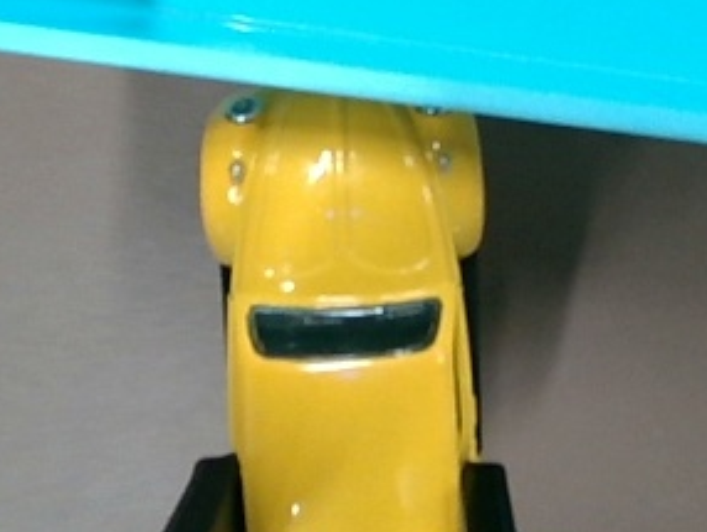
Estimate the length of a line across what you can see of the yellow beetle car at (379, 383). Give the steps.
Physical size ≈ 3.8 cm
Opposite edges: (231, 383), (473, 383)
Size in the image = 473 - 231 = 242 px
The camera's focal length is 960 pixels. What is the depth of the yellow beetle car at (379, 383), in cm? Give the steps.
Distance from the camera = focal length × physical size / size in the image = 960 × 3.8 / 242 = 15.1 cm
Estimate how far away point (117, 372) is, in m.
0.243
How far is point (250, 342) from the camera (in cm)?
14.5
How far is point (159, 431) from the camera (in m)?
0.245
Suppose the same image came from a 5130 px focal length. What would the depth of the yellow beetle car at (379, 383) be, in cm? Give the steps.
Distance from the camera = focal length × physical size / size in the image = 5130 × 3.8 / 242 = 80.6 cm
